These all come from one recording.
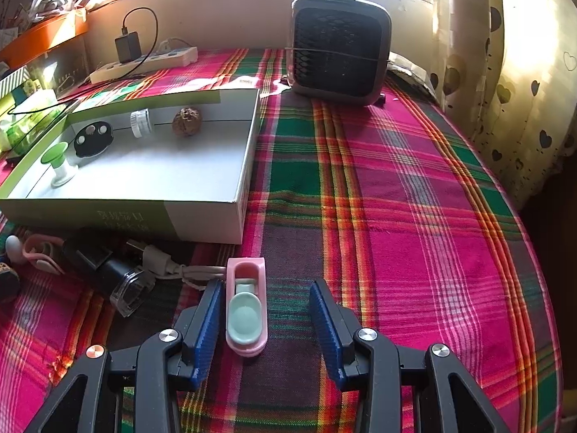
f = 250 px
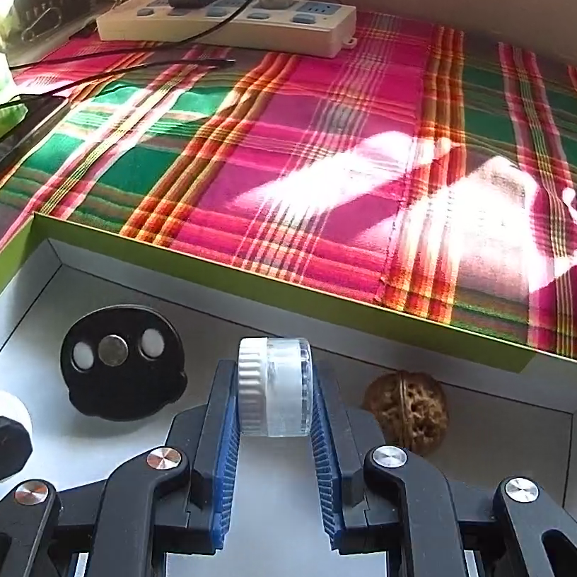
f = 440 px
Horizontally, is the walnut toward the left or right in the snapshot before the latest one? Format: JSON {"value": "left"}
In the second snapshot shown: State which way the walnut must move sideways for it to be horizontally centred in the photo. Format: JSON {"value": "left"}
